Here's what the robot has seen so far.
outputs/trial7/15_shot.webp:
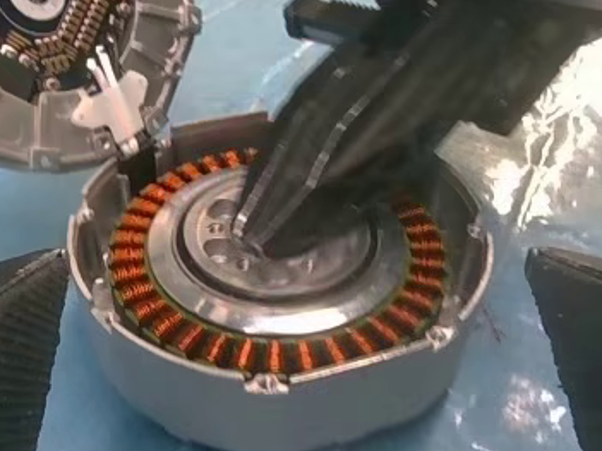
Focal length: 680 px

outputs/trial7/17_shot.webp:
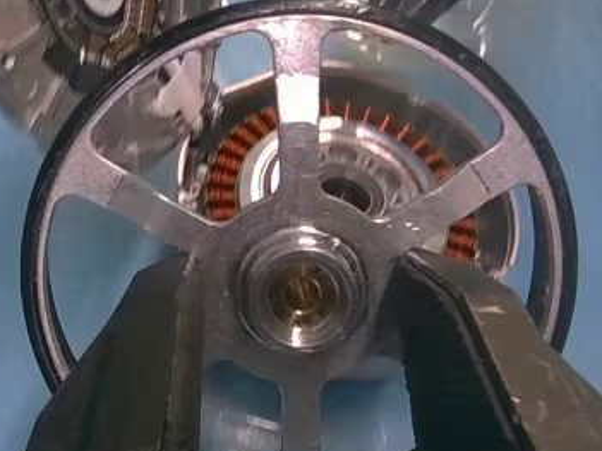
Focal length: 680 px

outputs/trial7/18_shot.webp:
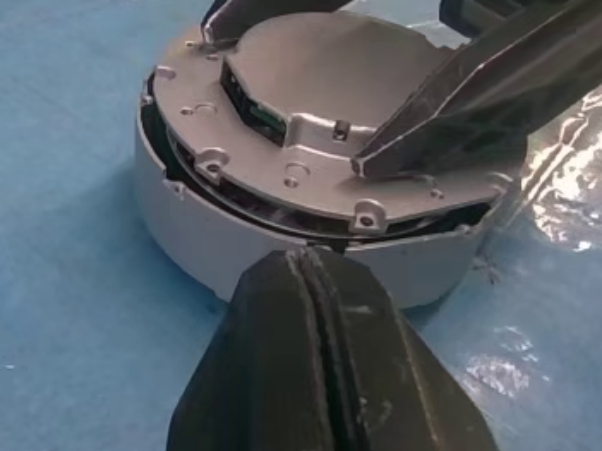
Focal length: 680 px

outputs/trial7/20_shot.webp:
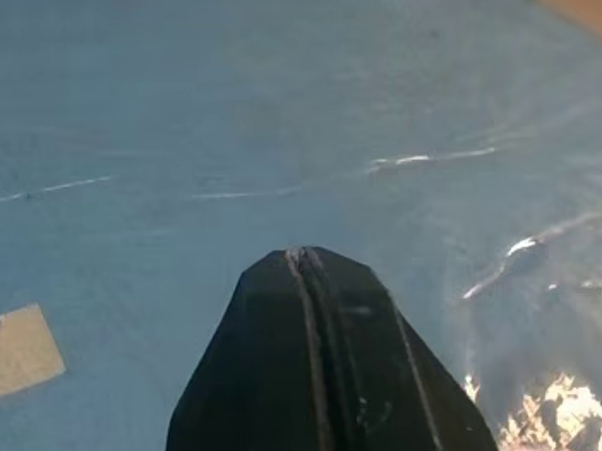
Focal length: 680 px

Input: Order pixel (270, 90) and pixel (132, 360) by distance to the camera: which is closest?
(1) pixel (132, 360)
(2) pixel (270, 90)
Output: (1) pixel (132, 360)
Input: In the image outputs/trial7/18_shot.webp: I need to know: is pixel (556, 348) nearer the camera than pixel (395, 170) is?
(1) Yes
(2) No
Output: (2) No
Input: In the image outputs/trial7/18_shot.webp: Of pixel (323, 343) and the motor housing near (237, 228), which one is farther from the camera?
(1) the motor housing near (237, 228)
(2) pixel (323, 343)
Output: (1) the motor housing near (237, 228)
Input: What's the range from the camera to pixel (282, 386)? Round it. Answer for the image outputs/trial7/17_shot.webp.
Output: 4 inches.
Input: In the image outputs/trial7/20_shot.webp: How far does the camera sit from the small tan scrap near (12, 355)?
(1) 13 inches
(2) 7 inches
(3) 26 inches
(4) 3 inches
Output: (2) 7 inches
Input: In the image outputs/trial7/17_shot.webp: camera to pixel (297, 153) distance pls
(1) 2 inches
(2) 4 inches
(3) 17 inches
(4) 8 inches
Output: (2) 4 inches
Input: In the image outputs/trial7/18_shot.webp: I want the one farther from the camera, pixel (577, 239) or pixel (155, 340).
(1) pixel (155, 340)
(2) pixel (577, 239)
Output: (2) pixel (577, 239)
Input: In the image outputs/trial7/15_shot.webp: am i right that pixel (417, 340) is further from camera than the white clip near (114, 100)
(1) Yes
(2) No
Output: (2) No
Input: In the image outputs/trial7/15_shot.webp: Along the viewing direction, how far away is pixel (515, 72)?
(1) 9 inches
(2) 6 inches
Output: (2) 6 inches
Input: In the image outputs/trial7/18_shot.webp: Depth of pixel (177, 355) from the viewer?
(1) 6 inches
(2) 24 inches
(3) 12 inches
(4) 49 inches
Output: (1) 6 inches
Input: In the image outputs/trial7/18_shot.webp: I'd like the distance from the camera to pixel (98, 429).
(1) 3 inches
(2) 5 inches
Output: (2) 5 inches
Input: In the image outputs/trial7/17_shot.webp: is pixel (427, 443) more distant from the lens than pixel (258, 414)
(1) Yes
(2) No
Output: (2) No
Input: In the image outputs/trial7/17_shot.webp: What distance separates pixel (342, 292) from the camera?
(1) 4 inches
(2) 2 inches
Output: (1) 4 inches
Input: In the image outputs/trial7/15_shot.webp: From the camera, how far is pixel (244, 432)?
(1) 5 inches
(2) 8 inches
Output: (1) 5 inches
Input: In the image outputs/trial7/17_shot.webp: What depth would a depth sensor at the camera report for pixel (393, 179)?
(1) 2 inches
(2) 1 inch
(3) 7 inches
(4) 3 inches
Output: (3) 7 inches
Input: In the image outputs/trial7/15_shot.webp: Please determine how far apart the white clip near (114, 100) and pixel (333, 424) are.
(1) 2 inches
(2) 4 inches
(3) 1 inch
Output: (2) 4 inches
